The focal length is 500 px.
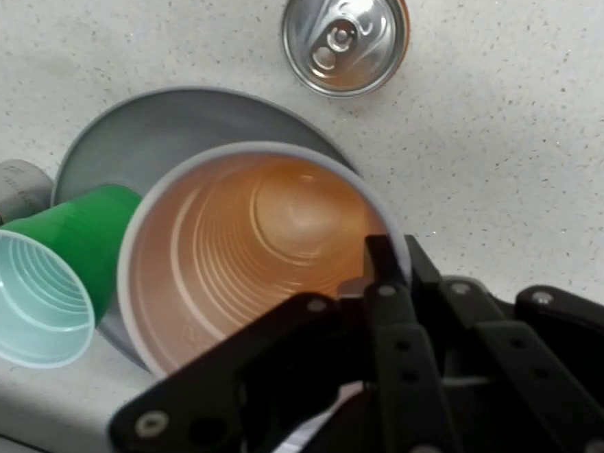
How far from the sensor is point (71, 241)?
289 millimetres

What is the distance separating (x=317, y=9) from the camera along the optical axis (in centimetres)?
21.0

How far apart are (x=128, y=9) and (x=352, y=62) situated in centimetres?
18.2

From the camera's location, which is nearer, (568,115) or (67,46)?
(568,115)

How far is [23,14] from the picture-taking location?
33.5 cm

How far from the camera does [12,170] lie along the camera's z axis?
36.1cm

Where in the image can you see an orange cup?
[243,227]

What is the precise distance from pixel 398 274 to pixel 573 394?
0.060 meters

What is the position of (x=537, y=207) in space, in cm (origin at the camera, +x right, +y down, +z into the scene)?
(15.5, -1.3, 33.2)

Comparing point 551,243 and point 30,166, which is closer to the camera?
point 551,243

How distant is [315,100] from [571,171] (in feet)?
0.554

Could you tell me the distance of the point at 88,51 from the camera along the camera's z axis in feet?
1.108

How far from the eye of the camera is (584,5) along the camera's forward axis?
28.0cm

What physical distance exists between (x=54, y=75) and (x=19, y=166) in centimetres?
7.4

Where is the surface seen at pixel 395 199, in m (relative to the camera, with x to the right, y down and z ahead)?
(0.065, -0.019, 0.346)

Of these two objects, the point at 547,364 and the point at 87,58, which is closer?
the point at 547,364

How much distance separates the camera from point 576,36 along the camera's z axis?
288mm

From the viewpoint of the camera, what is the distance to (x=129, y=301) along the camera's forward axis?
18.1cm
